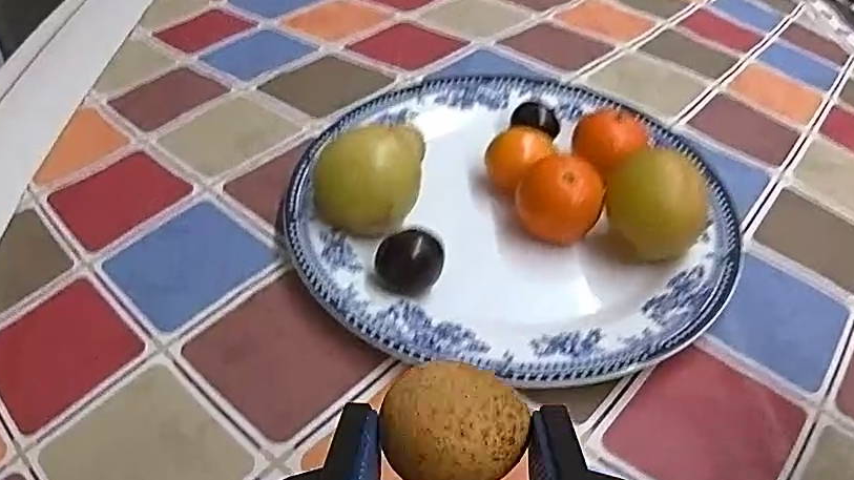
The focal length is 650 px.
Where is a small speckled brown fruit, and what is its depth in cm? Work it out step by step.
Location: (452, 430)
Edges: (380, 428), (528, 428)
Apparent size = 528 − 380 = 148 px
True size ≈ 2.6 cm
Distance = focal length × true size / apparent size = 650 × 2.6 / 148 = 11.4 cm
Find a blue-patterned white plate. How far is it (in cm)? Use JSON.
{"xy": [516, 307], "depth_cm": 26.9}
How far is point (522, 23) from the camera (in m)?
0.478
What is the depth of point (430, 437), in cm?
10.6
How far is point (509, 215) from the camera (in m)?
0.311
